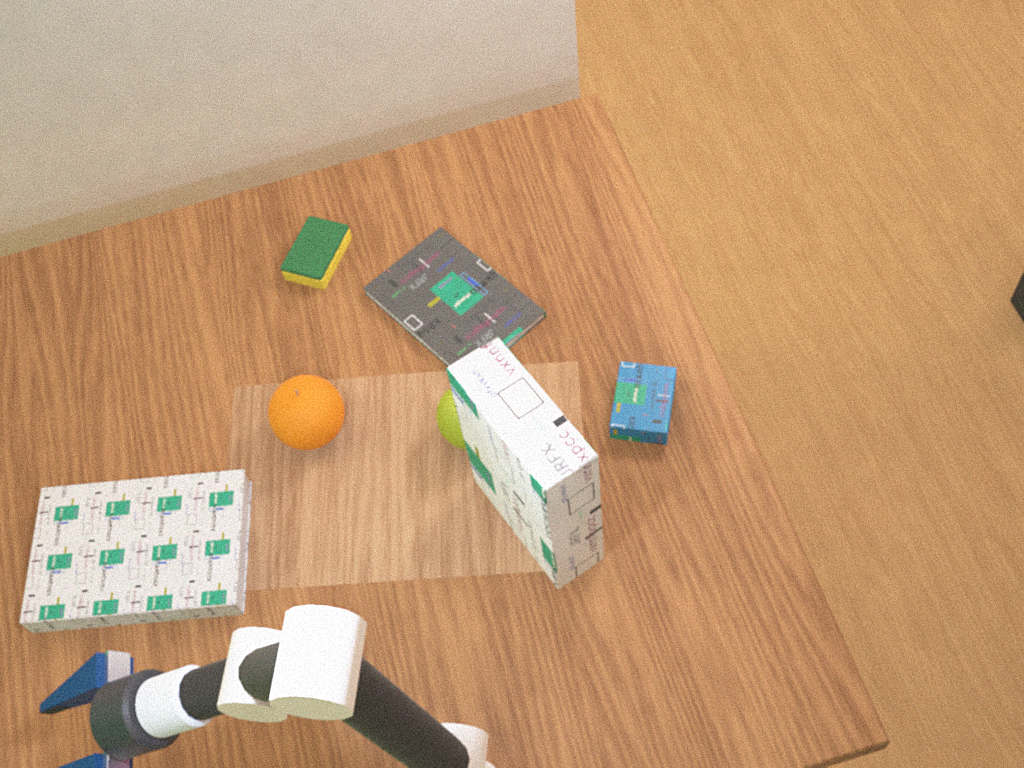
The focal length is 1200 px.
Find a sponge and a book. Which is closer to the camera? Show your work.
Sponge: at (316, 252), depth ≈ 147.0 cm
Book: at (139, 552), depth ≈ 127.6 cm
Depths: 127.6 < 147.0
Closer to the camera: book
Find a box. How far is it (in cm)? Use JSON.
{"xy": [529, 461], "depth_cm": 106.2}
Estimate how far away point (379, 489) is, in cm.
132.4
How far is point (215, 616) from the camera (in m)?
1.262
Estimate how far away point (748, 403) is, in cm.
229.5
